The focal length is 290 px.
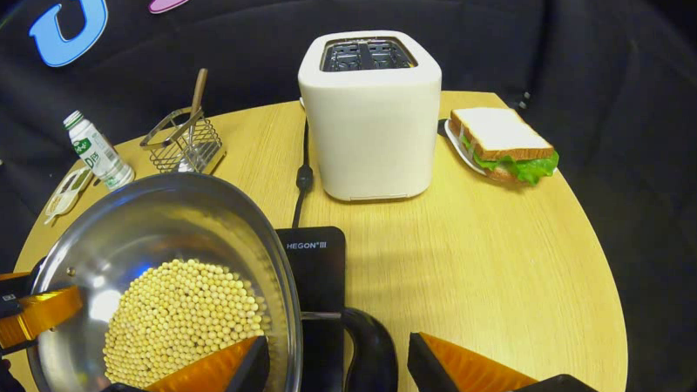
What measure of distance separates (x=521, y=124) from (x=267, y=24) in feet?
1.77

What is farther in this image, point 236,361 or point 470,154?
point 470,154

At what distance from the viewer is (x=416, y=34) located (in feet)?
1.79

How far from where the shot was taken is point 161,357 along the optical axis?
148mm

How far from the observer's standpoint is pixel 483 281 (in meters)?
0.23

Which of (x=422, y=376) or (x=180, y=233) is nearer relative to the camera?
(x=422, y=376)

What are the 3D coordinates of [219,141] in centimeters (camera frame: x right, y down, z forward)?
(-21.0, -10.5, 41.6)

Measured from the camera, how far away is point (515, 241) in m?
0.26

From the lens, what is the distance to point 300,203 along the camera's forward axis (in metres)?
0.30

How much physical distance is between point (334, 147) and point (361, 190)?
6.8cm

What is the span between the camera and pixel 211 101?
61.7 centimetres

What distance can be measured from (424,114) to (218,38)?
55.0cm

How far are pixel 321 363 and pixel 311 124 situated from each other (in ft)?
0.74

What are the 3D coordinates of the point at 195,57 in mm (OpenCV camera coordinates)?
(-350, -382, 510)

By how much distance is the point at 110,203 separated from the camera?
18.7cm

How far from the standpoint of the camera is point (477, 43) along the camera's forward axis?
56.5cm

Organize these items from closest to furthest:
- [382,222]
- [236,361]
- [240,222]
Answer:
1. [236,361]
2. [240,222]
3. [382,222]

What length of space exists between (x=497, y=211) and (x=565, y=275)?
11.8 cm

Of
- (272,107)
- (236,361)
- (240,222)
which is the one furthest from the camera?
(272,107)

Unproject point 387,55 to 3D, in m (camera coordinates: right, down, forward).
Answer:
(0.050, -0.201, 0.308)

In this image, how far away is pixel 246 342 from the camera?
0.401 feet

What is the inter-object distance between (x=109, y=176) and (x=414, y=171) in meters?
0.52

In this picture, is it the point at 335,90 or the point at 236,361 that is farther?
the point at 335,90
